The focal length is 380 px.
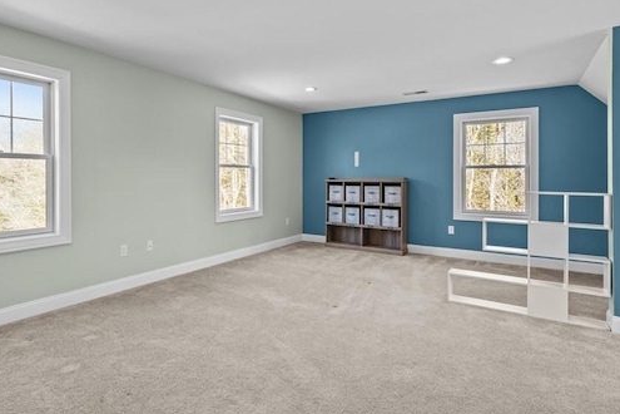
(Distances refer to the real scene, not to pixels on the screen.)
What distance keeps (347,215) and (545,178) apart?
2801 millimetres

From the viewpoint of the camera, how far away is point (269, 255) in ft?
18.7

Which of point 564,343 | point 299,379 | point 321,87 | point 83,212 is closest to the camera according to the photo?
point 299,379

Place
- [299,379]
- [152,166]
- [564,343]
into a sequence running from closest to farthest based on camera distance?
[299,379]
[564,343]
[152,166]

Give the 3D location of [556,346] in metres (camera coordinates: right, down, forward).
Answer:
(1.74, 0.98, 2.81)

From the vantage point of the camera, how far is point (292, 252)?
5911 mm

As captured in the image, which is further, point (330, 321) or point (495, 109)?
point (495, 109)

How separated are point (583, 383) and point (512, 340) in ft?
1.91

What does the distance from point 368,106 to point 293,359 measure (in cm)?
472

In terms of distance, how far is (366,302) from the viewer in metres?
3.65

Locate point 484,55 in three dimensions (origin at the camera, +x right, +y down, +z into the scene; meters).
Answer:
(1.72, -1.50, 3.73)

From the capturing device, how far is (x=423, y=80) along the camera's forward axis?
4.66 m

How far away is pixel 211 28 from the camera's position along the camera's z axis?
116 inches

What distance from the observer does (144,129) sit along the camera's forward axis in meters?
4.05

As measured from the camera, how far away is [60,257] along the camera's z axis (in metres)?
3.34

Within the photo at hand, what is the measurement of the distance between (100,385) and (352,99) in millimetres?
4845

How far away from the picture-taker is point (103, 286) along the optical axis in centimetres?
370

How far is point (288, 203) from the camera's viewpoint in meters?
6.67

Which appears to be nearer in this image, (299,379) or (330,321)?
(299,379)

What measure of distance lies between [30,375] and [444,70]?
4529mm

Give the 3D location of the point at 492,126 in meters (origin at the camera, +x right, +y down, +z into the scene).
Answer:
(2.59, -1.16, 5.40)

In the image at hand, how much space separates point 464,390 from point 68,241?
3.35 metres

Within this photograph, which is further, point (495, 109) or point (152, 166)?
point (495, 109)
